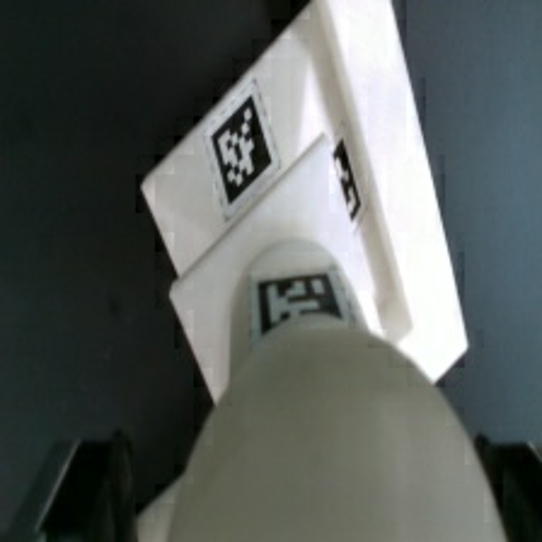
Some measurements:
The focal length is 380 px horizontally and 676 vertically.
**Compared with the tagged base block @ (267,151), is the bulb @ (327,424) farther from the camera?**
nope

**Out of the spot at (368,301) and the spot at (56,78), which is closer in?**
the spot at (368,301)

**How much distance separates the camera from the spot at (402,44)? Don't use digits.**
seventeen centimetres

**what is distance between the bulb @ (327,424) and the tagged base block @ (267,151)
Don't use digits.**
ten centimetres

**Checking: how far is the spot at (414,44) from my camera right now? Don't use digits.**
seventeen centimetres

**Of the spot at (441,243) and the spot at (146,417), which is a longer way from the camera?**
the spot at (146,417)

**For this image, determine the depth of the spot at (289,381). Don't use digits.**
seven centimetres

